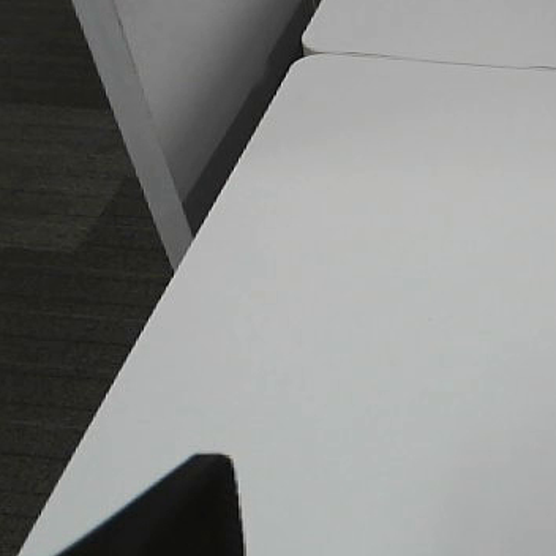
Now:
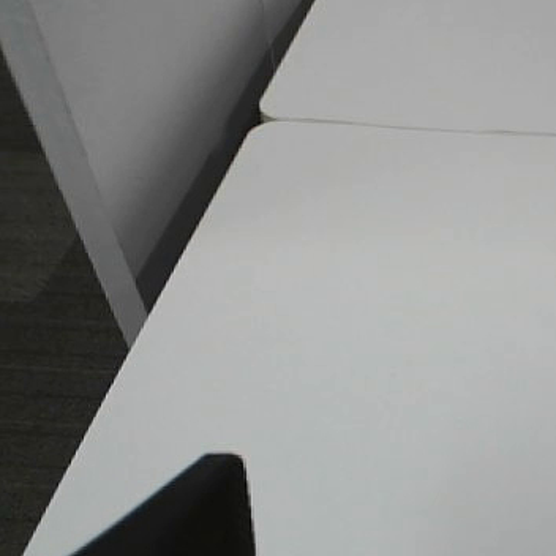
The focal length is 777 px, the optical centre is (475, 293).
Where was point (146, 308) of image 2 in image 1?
[191, 233]
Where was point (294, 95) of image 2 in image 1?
[337, 29]
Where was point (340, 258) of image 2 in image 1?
[382, 185]
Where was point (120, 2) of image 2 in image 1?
out of view
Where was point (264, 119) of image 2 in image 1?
[307, 52]
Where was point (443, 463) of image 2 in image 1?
[483, 378]
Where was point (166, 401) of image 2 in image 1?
[214, 313]
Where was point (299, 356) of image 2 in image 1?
[342, 275]
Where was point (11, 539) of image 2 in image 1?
[53, 477]
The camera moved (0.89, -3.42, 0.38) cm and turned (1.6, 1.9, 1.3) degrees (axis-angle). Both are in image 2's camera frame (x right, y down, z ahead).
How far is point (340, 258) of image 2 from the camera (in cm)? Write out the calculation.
Same point in image 1: (382, 185)
Lens distortion: small
With the camera's turn undone = (382, 185) rotated by (-1.6, -1.9, -1.3) degrees = (354, 209)
Disparity in y = 209 - 258 = -49 px
Pixels from centre = 209 - 293 = -84 px
Depth = (focal length × move down - pixels from centre × move ahead) / disparity = (777 × (-3.42) - (-84) × 0.38) / (-49) = (-2657.34 - (-31.92)) / (-49) = -2625.42 / (-49) = 53.6 cm
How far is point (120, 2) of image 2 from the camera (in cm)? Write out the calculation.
Same point in image 1: out of view, so can't triangulate
Depth ≈ 49.0 cm
